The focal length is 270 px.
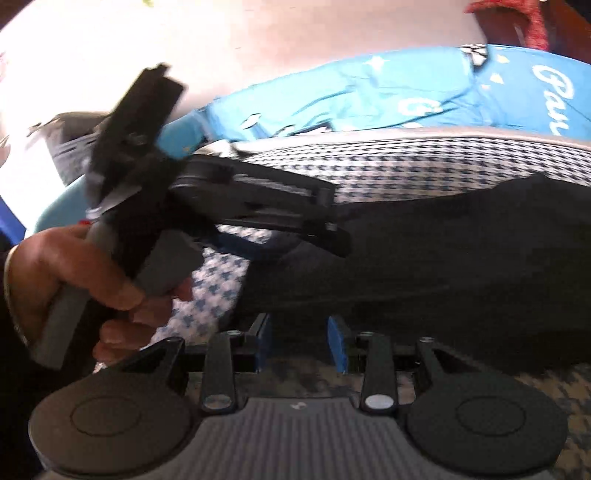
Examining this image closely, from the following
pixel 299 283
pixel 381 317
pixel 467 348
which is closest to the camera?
pixel 467 348

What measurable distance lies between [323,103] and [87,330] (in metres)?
0.576

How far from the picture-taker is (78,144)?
1.778 ft

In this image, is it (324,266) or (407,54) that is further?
(407,54)

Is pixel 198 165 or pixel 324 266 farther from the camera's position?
pixel 324 266

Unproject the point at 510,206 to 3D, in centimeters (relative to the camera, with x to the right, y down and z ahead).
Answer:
(19.7, -4.7, 19.6)

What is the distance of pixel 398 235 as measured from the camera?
243mm

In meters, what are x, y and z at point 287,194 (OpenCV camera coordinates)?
(-0.005, -0.028, 0.124)

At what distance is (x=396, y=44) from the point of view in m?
0.901

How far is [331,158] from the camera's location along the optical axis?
426mm

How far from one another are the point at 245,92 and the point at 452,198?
599 mm

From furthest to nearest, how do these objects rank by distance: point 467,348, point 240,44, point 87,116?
1. point 240,44
2. point 87,116
3. point 467,348

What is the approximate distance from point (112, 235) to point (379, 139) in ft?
1.555

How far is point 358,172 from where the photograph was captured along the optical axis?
0.385m

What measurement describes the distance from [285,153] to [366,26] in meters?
0.856

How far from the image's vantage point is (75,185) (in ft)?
1.438

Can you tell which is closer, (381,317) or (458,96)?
(381,317)

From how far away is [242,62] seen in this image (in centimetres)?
79.4

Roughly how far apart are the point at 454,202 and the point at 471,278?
0.350 feet

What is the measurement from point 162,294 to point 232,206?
0.077 m

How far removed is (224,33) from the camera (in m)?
0.709

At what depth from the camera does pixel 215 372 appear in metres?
0.068

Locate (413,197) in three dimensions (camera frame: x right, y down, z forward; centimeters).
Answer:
(13.5, -6.9, 29.8)
